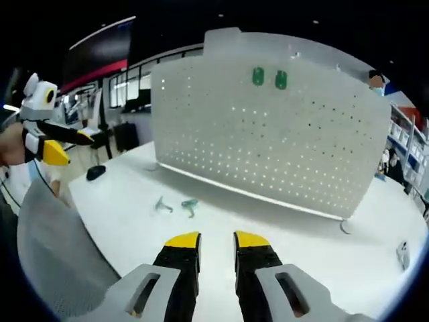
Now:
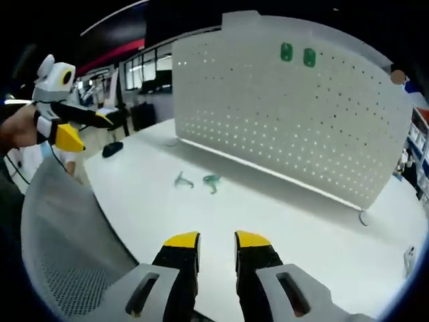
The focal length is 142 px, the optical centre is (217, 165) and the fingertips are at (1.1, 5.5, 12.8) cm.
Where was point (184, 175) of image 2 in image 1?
[163, 200]
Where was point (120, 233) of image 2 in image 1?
[107, 255]
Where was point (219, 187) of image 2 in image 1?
[197, 211]
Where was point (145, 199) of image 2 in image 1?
[128, 223]
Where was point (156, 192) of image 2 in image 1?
[138, 217]
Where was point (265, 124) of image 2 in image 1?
[240, 148]
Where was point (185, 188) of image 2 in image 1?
[164, 213]
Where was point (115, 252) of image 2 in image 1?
[103, 272]
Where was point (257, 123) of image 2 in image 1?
[231, 148]
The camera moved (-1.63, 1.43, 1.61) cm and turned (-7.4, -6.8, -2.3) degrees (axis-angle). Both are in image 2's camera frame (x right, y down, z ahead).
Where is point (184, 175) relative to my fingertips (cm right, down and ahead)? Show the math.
In image 1: (163, 200)
Lens distortion: small
Without the rotation = (163, 200) rotated by (7.4, 6.8, 2.3) degrees = (182, 178)
Shift in y = 178 - 175 = 3 px, too small to triangulate
Estimated depth: about 35.4 cm
Right of the camera: about -8.5 cm
Down from the camera: about 2.4 cm
From the fingertips = (right, down, depth) - fingertips = (-8.5, 2.4, 35.4) - (1.1, 5.5, 12.8) = (-9.6, -3.1, 22.6) cm
Between the fingers? no
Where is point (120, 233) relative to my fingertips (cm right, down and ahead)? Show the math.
In image 1: (107, 255)
Lens distortion: too large to triangulate
Estimated depth: about 20.1 cm
Right of the camera: about -18.3 cm
Down from the camera: about 12.9 cm
From the fingertips = (right, down, depth) - fingertips = (-18.3, 12.9, 20.1) - (1.1, 5.5, 12.8) = (-19.4, 7.4, 7.3) cm
Between the fingers? no
